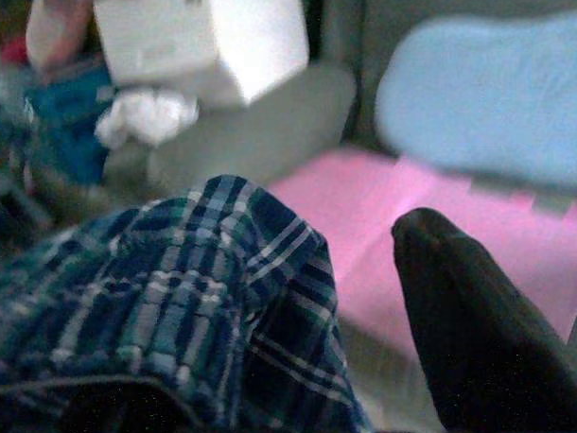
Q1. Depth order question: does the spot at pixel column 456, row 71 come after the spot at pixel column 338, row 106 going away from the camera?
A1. No.

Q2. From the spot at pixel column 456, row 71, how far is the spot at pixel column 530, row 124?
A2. Estimated: 0.161 m.

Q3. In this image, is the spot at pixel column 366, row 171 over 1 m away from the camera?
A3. No.

